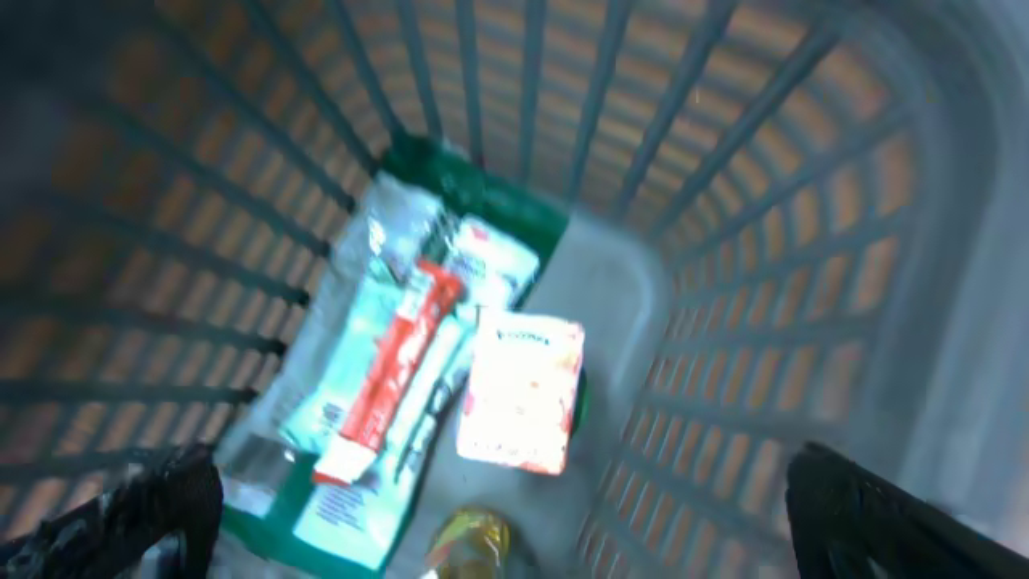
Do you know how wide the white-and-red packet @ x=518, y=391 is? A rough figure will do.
5 cm
